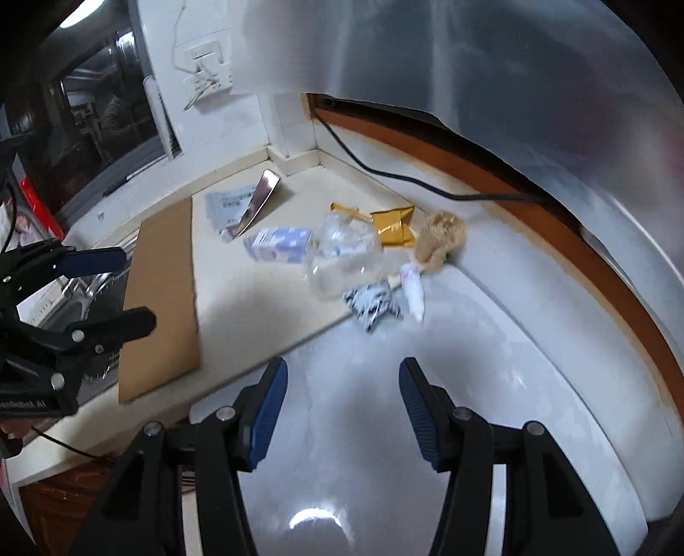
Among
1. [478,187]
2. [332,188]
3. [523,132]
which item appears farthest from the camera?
[332,188]

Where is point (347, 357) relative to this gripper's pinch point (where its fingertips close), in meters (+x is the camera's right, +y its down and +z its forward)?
(0.004, 0.028, 0.137)

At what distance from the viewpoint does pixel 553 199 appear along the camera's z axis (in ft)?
0.545

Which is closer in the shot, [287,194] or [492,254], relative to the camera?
[492,254]

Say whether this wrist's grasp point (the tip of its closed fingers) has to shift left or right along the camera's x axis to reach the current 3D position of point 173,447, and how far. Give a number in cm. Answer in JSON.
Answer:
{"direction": "left", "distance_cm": 5.5}

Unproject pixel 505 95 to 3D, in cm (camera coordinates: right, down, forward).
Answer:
(11.1, -13.5, 11.4)

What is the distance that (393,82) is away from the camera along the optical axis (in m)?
0.183

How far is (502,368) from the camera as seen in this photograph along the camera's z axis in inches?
9.21

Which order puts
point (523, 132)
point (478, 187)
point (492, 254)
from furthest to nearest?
point (492, 254)
point (478, 187)
point (523, 132)

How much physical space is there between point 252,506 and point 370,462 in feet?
0.400

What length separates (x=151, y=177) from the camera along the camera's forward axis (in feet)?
1.554

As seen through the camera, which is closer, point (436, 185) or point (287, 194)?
point (436, 185)

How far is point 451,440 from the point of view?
0.219 feet

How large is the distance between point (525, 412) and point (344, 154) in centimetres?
48.1

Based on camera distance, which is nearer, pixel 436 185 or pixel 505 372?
pixel 505 372

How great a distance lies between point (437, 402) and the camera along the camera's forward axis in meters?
0.082

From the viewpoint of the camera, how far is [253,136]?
1.811 ft

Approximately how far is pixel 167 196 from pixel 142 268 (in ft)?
0.789

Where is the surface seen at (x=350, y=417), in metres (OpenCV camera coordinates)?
(0.007, 0.115, 0.228)

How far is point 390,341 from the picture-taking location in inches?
10.71

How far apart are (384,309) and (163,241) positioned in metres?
0.458

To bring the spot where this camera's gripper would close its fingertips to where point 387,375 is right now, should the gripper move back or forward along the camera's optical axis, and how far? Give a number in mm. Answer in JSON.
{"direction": "forward", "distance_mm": 120}

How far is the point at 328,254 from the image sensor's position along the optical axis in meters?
0.334

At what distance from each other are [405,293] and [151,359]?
33.5 centimetres

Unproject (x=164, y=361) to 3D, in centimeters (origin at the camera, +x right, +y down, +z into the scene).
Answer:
(-22.6, 8.5, 27.0)

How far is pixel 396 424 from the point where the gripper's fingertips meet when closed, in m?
0.132

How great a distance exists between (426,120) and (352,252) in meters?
0.184
